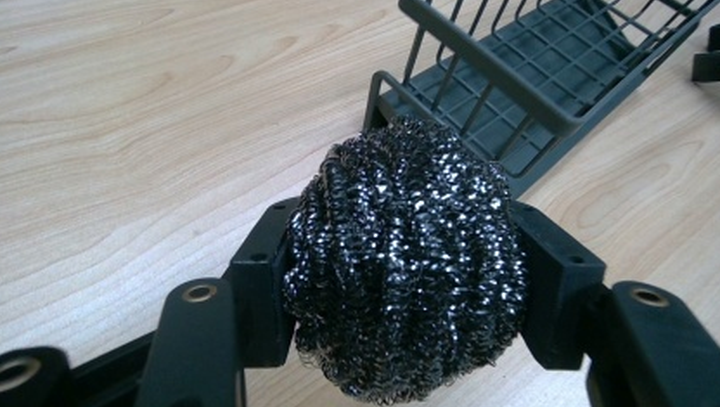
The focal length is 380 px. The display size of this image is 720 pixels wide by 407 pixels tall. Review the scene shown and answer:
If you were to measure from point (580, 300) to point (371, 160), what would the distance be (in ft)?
0.167

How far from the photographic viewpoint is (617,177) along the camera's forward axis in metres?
0.262

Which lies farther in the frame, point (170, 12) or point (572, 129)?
point (170, 12)

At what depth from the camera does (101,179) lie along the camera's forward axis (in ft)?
0.670

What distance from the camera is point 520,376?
0.621 ft

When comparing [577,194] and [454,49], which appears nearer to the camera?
[454,49]

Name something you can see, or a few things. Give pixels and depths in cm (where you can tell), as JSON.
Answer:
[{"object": "basket", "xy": [478, 101]}, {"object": "steel-wool scourer", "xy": [407, 257], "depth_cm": 7.2}]

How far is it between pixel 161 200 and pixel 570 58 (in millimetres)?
289

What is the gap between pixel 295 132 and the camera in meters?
0.239

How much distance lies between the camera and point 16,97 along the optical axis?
22.0 centimetres

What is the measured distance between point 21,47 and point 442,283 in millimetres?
307

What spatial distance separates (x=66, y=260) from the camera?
0.596ft

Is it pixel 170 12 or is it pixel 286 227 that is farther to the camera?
pixel 170 12

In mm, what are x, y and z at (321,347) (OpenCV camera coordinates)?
(-8, 30, 79)

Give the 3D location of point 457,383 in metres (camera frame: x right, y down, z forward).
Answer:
(0.048, 0.088, 0.183)

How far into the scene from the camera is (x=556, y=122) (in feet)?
0.437

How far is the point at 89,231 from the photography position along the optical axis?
190 millimetres

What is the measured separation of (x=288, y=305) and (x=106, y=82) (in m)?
0.234
